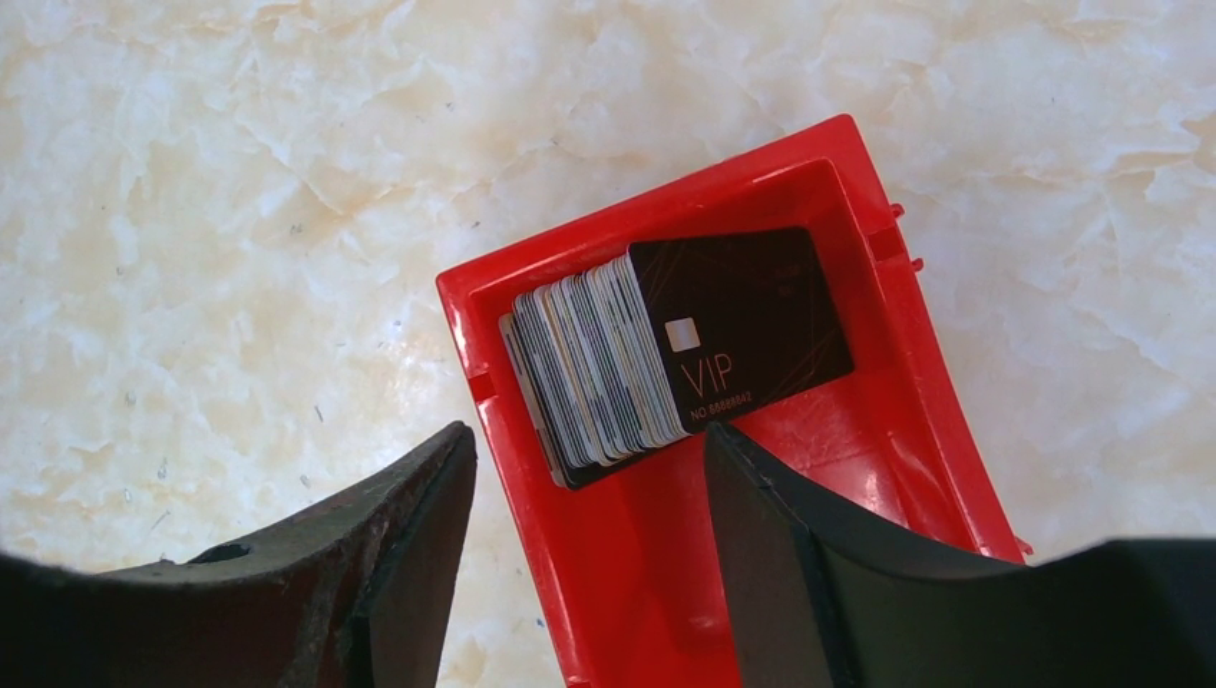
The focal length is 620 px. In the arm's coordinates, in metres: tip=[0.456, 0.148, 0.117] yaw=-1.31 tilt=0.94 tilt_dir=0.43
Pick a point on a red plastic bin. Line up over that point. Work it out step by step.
Red plastic bin: at (872, 436)
Going straight down, the gripper lands at: (615, 425)
Gap right in the image ≈ 0.081 m
Gap up in the image ≈ -0.006 m
Image right, in the arm's axes = (cos(yaw), sin(yaw)) = (cos(-1.31), sin(-1.31)) = (0.258, -0.966)
Image up, in the arm's axes = (-sin(yaw), cos(yaw)) = (0.966, 0.258)
Move = gap right * image right + gap up * image up = 0.081 * (0.258, -0.966) + (-0.006) * (0.966, 0.258) = (0.015, -0.080) m
New position = tip + move = (0.456, 0.148) + (0.015, -0.080) = (0.471, 0.068) m
Distance to move = sqrt(0.015^2 + (-0.080)^2) = 0.081 m
Lined up before moving (within 0.02 m)? 0.081 >= 0.02, so no
